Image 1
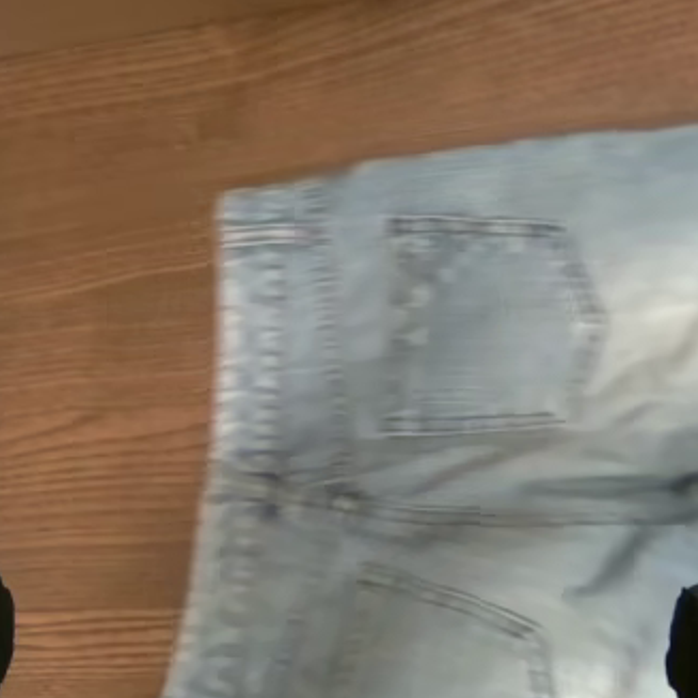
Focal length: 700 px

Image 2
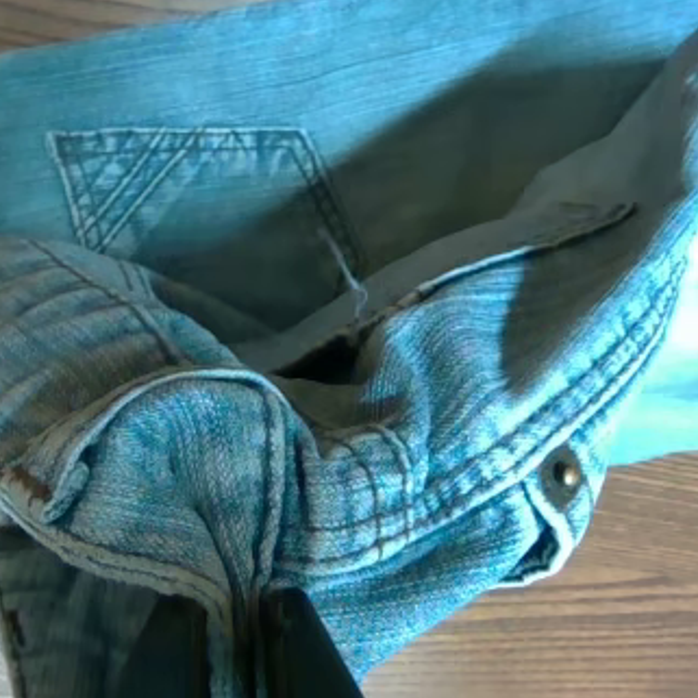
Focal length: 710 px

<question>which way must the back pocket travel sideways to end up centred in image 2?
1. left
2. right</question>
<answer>2</answer>
